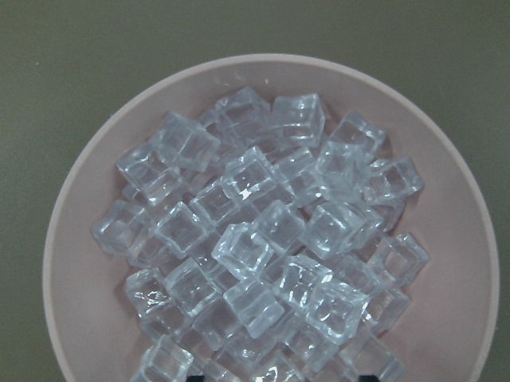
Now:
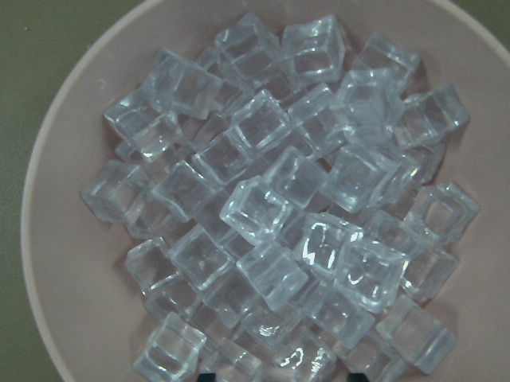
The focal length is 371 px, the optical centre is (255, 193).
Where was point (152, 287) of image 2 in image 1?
[147, 311]
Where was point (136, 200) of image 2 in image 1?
[139, 236]
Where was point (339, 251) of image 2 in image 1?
[312, 290]
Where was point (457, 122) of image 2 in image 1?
[414, 188]
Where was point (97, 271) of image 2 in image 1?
[101, 298]
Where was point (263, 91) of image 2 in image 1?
[254, 147]
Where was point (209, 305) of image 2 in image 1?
[197, 329]
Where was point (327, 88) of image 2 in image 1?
[308, 151]
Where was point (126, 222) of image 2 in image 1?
[129, 256]
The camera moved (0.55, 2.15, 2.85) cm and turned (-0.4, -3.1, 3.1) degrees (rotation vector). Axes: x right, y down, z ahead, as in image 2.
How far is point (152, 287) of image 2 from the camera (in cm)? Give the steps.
Same point in image 1: (147, 311)
Lens distortion: small
Without the rotation = (147, 311) rotated by (0.4, 3.1, -3.1) degrees = (175, 312)
Parallax in y = 312 - 287 = 25 px
Pixels from centre = 312 - 193 = 119 px
Depth = (focal length * move down - pixels from centre * move ahead) / parallax = (371 * 2.15 - 119 * 2.85) / 25 = (797.65 - 339.15) / 25 = 458.5 / 25 = 18.3 cm
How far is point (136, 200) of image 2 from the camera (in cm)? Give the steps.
Same point in image 1: (139, 236)
Lens distortion: small
Without the rotation = (139, 236) rotated by (0.4, 3.1, -3.1) degrees = (163, 238)
Parallax in y = 238 - 200 = 38 px
Pixels from centre = 238 - 193 = 45 px
Depth = (focal length * move down - pixels from centre * move ahead) / parallax = (371 * 2.15 - 45 * 2.85) / 38 = (797.65 - 128.25) / 38 = 669.4 / 38 = 17.6 cm
